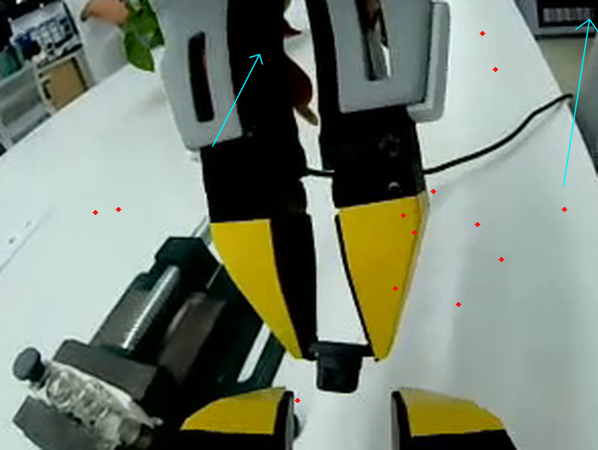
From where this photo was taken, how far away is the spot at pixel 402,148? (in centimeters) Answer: 9.9
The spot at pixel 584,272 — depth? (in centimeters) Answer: 19.4
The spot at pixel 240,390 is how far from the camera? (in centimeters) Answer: 20.1
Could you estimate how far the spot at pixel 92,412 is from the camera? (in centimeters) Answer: 16.1
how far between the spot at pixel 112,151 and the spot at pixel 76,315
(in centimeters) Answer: 35.7
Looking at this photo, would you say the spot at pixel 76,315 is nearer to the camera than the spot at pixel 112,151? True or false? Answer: true
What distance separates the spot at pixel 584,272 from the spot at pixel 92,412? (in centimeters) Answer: 25.4
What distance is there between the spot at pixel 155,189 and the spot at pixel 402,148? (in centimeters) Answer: 37.9
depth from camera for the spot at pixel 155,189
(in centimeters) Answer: 43.4
